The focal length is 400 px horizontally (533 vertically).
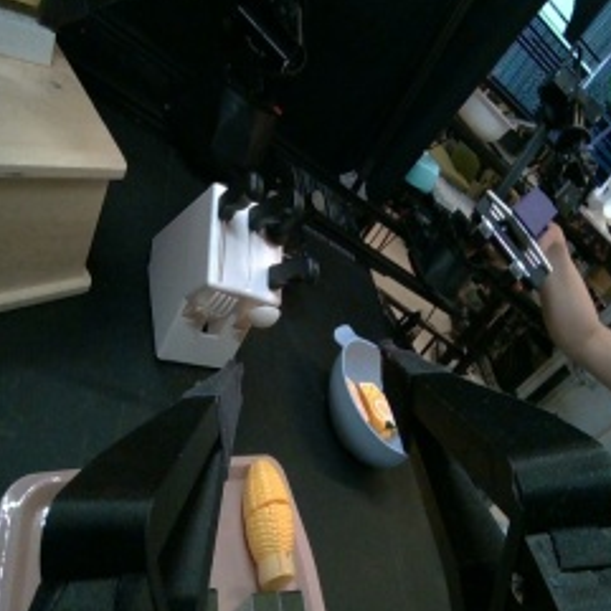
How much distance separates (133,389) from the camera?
31.4cm

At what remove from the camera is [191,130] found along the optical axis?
53.1cm

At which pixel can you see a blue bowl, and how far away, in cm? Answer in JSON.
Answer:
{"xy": [366, 396], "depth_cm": 44.9}

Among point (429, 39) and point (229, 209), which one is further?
point (429, 39)

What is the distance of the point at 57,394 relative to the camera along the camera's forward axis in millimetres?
276

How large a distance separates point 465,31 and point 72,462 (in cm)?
84.7

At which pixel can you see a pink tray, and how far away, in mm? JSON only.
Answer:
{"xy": [19, 553], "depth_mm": 214}

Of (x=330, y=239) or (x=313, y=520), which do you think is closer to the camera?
(x=313, y=520)

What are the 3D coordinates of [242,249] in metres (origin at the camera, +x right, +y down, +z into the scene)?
(-0.048, -0.032, 0.304)

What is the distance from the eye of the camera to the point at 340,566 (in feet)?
1.137

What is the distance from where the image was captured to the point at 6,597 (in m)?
0.202

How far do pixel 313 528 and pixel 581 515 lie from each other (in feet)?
1.004

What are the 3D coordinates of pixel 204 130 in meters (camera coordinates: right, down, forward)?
(-0.136, -0.177, 0.534)

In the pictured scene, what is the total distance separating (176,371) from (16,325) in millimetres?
119

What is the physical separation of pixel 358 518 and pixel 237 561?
5.65 inches

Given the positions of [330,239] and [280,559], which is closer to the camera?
[280,559]

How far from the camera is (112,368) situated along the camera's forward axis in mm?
312

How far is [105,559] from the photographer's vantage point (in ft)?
0.224

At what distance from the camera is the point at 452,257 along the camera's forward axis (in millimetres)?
848
